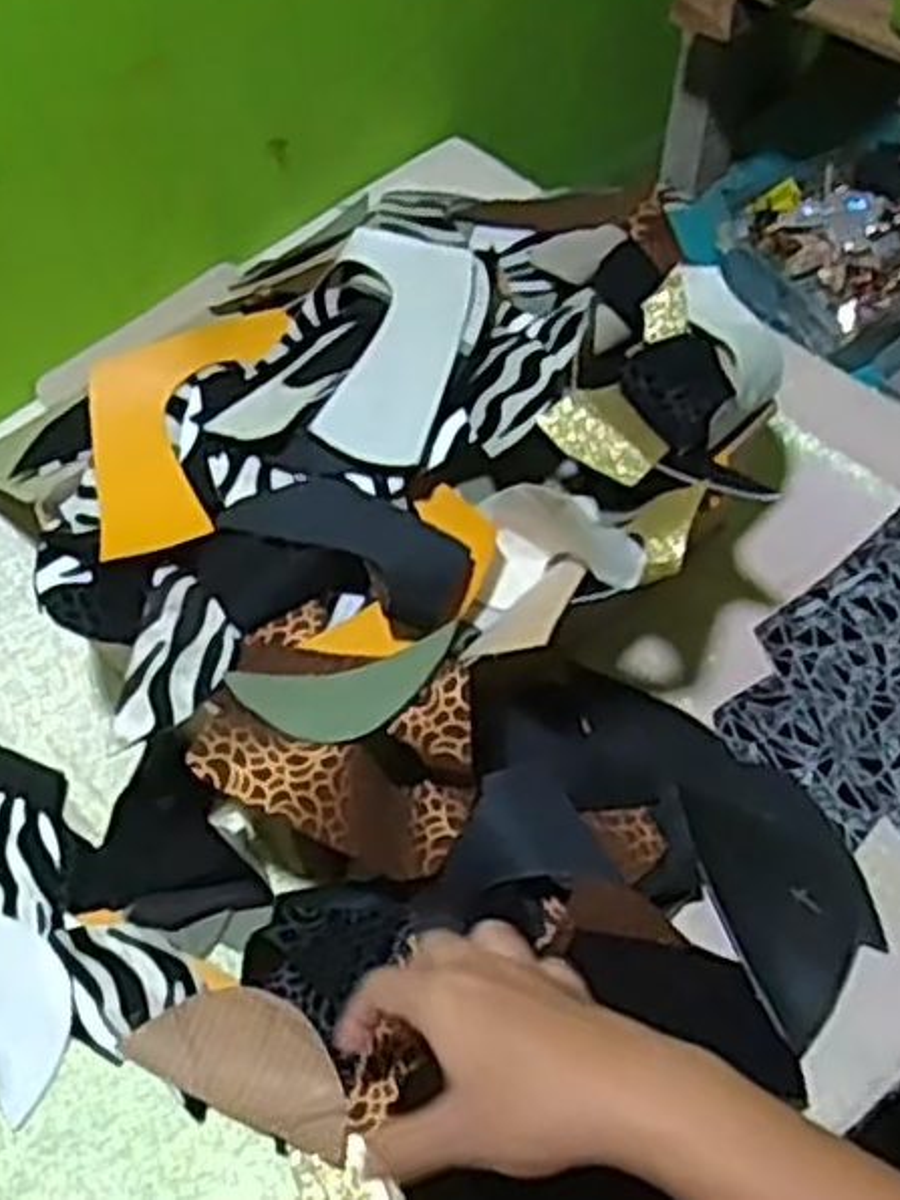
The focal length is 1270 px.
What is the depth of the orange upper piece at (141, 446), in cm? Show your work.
Endpoints: (282, 310), (103, 560)
Physical size ≈ 15.3 cm
Size in pixels = sqrt((282 - 103)^2 + (560 - 310)^2) = 307 px
Distance from the camera = focal length * physical size / size in pixels = 1270 * 15.3 / 307 = 63.3 cm
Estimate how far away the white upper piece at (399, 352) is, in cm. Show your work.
Endpoints: (423, 239), (372, 464)
Physical size ≈ 11.0 cm
Size in pixels = sqrt((423 - 372)^2 + (464 - 239)^2) = 231 px
Distance from the camera = focal length * physical size / size in pixels = 1270 * 11.0 / 231 = 60.5 cm
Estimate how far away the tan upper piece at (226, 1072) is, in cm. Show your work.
Endpoints: (128, 1035), (347, 1140)
Physical size ≈ 10.7 cm
Size in pixels = sqrt((347 - 128)^2 + (1140 - 1035)^2) = 243 px
Distance from the camera = focal length * physical size / size in pixels = 1270 * 10.7 / 243 = 55.9 cm
